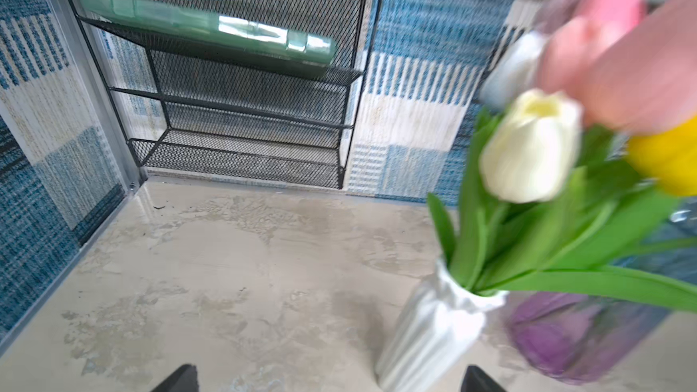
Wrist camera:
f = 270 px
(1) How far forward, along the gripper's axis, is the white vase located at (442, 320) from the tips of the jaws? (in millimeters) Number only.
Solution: 94
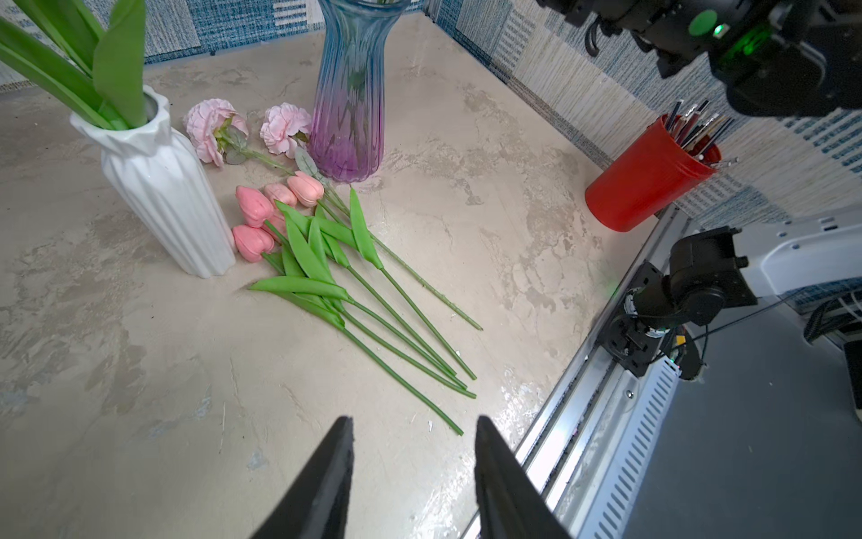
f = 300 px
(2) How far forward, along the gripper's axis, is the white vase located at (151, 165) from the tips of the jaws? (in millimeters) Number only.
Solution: 154
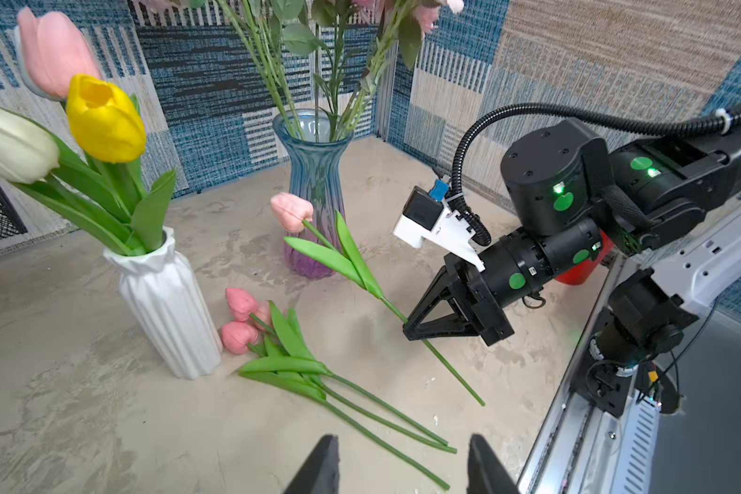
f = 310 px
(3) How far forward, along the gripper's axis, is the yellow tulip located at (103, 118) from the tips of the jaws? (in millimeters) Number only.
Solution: 114
